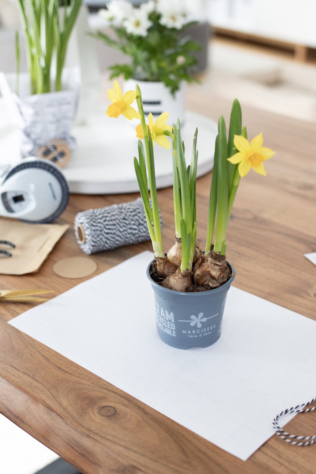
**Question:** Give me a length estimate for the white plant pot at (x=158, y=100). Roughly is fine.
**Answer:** It's about 11 centimetres long.

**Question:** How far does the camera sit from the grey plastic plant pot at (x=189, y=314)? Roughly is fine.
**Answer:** I'd say 77 centimetres.

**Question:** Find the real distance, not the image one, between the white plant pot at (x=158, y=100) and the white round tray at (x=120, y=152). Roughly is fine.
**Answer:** Around 11 centimetres.

